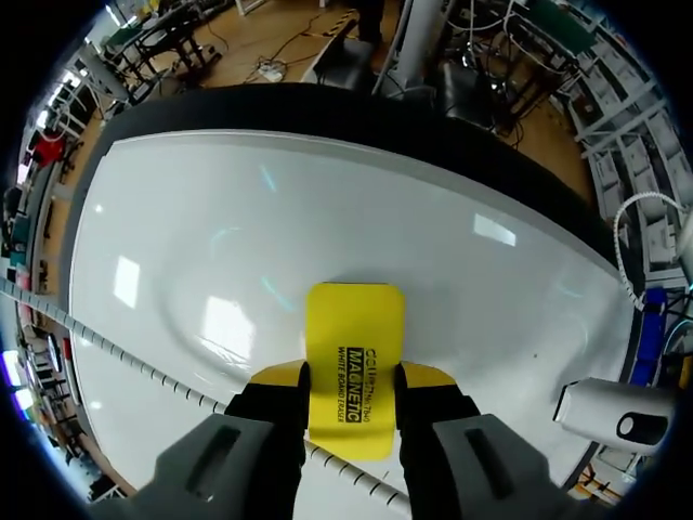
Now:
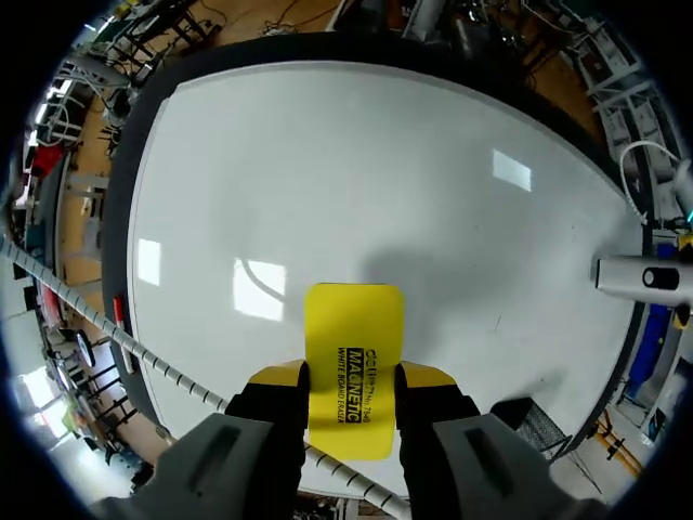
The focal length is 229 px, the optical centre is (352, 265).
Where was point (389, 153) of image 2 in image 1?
[239, 276]
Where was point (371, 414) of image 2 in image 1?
moved
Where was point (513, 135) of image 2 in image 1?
[451, 230]
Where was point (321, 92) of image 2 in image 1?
[191, 182]
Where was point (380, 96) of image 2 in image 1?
[247, 187]
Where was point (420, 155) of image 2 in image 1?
[278, 280]
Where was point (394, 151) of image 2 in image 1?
[246, 273]
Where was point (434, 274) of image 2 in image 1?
hidden
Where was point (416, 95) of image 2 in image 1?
[294, 180]
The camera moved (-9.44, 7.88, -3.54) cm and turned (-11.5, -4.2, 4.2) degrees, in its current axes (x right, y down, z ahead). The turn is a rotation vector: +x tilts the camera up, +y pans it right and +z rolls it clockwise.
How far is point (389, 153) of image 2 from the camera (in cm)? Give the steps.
In image 1: (239, 276)
Lens distortion: too large to triangulate
Depth by eye ≈ 17.5 cm
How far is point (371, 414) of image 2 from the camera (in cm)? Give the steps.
In image 1: it moved, so can't triangulate
Depth by eye ≈ 9.6 cm
